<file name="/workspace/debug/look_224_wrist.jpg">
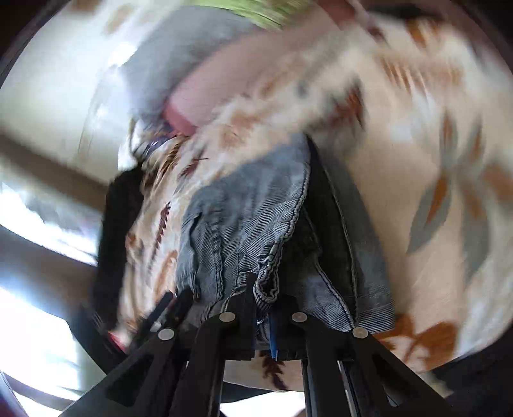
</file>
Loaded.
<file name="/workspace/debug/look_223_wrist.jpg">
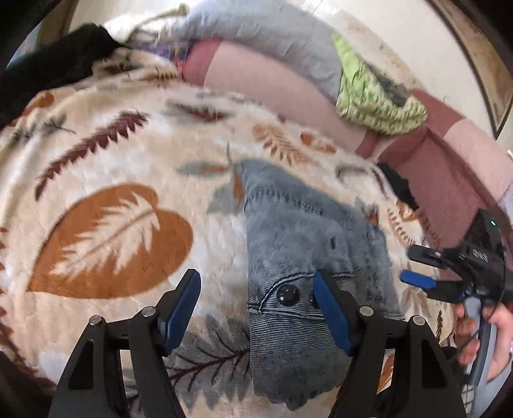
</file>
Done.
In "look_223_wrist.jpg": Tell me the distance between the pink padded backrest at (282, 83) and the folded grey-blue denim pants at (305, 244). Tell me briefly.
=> About 575 millimeters.
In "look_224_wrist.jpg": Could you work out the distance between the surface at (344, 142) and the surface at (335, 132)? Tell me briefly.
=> The distance is about 23 millimeters.
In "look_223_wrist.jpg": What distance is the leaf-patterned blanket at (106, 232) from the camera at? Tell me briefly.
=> The camera is 123 millimeters from the leaf-patterned blanket at (106, 232).
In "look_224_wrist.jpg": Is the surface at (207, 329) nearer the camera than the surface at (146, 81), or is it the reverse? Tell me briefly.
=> The surface at (207, 329).
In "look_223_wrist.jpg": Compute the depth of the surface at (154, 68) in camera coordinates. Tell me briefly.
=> It's about 375 millimeters away.
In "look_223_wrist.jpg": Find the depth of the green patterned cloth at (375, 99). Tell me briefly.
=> Approximately 439 millimeters.
